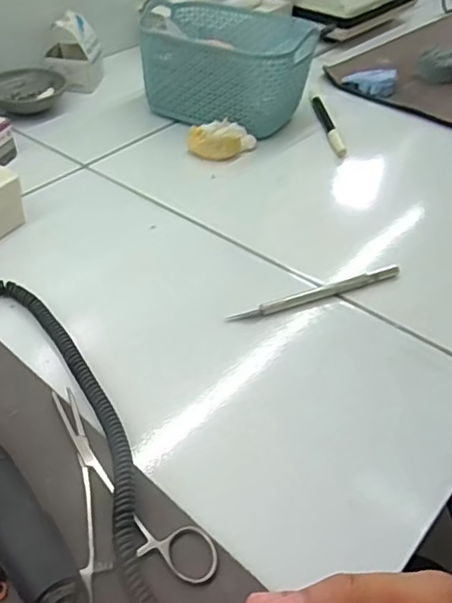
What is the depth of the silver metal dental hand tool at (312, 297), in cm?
39.9
